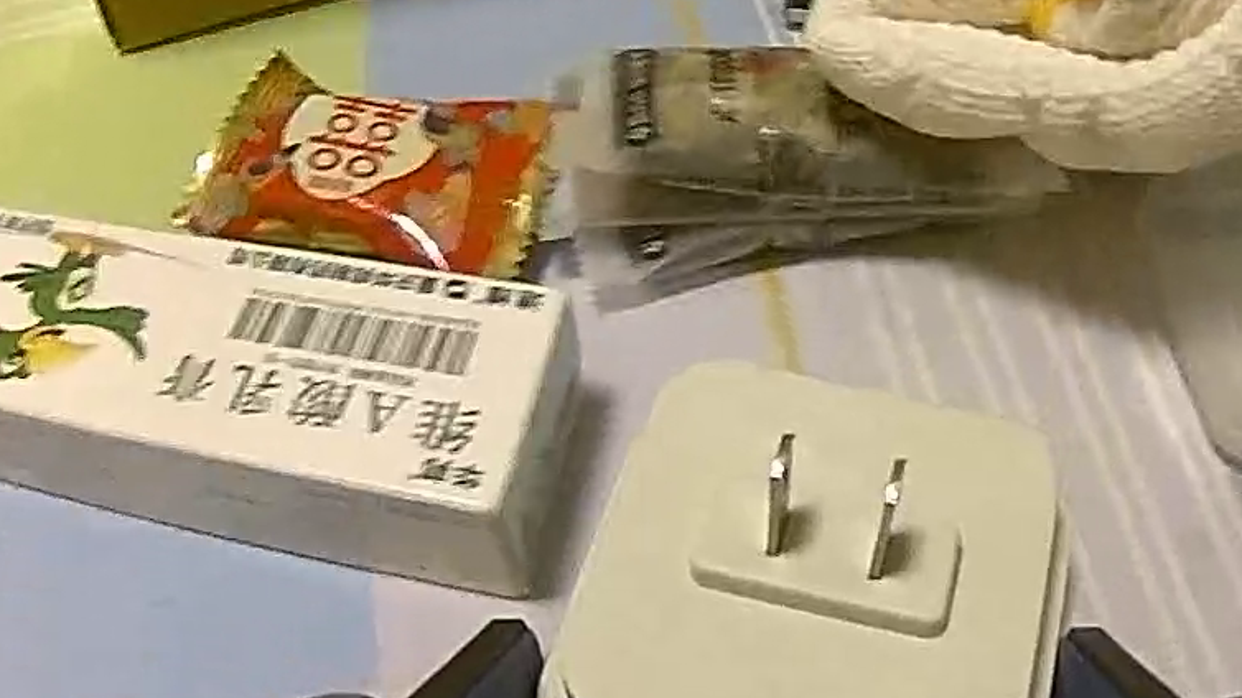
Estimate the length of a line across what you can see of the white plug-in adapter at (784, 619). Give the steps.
Physical span ≈ 5.6 cm
Edge pixels: (582, 575), (1047, 677)
Span in pixels = sqrt((1047 - 582)^2 + (677 - 575)^2) = 476 px
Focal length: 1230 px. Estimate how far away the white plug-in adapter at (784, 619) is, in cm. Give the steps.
Depth = focal length * physical span / span in pixels = 1230 * 5.6 / 476 = 14.5 cm
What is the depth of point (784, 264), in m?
0.218
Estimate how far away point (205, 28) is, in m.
0.249
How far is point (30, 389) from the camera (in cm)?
15.7
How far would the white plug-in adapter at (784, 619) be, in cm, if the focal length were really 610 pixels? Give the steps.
Depth = focal length * physical span / span in pixels = 610 * 5.6 / 476 = 7.2 cm
